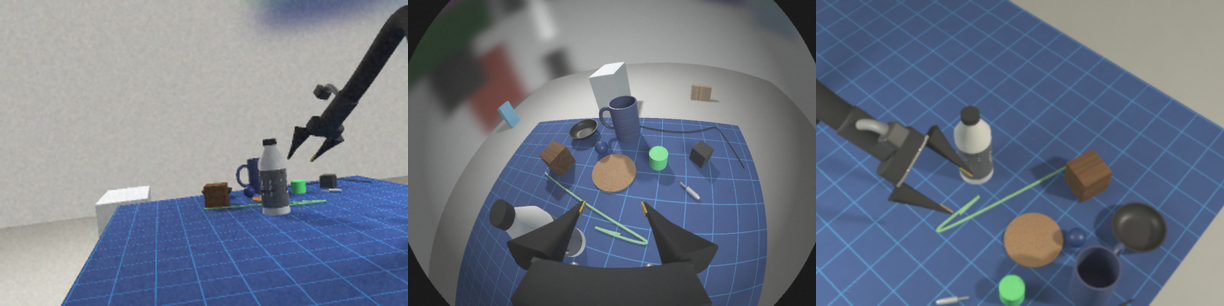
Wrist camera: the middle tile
What distance separates the ball at 601,147 from the camera? Use a full sentence.
Answer: The range from the camera to the ball at 601,147 is 12.4 inches.
How much extra depth does the spot at pixel 734,148 have over the plug at 690,191? Use a full sentence.
Answer: The distance from the camera to the spot at pixel 734,148 exceeds that to the plug at 690,191 by 1.4 inches.
Tell me how far into the scene the spot at pixel 571,191 sits, measured from the camera. Use a full sentence.
Answer: The picture puts the spot at pixel 571,191 at a depth of 11.3 inches.
Checking: how far is the coaster at 613,172 from my camera right now? Use a full sentence.
Answer: The picture puts the coaster at 613,172 at a depth of 11.4 inches.
Which is nearer to the camera, would you say: the bottle at 530,222 or the cube at 557,158? Use a full sentence.
Answer: The bottle at 530,222 and the cube at 557,158 differ in depth, and the closer of them is the bottle.
Next: depth of the cylinder at 658,157 minus depth of the spot at pixel 585,256. Use a full sentence.
Answer: The cylinder at 658,157 sits deeper in the scene than the spot at pixel 585,256, by 2.6 inches.
What is the depth value of the spot at pixel 688,205? Use a full sentence.
Answer: In camera coordinates, the spot at pixel 688,205 has a depth of 8.3 inches.
